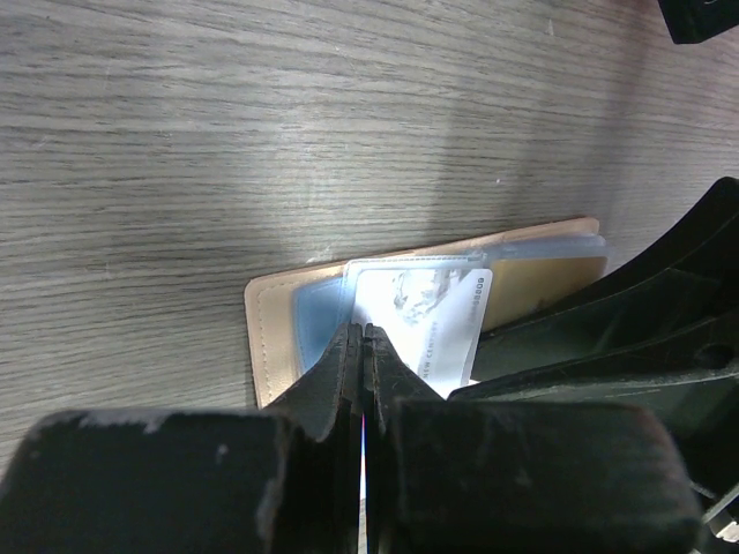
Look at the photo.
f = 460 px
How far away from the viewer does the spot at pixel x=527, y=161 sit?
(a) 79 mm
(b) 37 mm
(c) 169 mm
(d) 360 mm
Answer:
c
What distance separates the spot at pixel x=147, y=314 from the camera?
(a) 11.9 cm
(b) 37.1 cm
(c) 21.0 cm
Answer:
a
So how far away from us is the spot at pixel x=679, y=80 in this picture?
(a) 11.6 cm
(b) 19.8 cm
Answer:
b
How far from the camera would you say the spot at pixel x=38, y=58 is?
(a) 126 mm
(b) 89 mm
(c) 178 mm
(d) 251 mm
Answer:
b
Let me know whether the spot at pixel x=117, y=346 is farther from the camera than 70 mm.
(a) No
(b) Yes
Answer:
b
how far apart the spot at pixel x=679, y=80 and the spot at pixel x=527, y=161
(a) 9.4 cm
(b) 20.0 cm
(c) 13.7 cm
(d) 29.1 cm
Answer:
a
